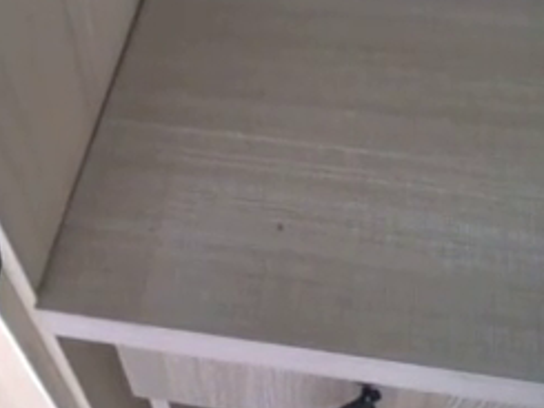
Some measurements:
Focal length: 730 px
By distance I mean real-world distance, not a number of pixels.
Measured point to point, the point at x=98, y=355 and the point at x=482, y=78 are 31 cm apart.
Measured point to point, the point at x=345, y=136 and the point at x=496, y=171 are 9 cm apart.
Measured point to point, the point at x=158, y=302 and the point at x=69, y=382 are 13 cm apart.
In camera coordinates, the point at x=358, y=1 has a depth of 52 cm.
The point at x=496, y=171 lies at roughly 43 cm from the camera.
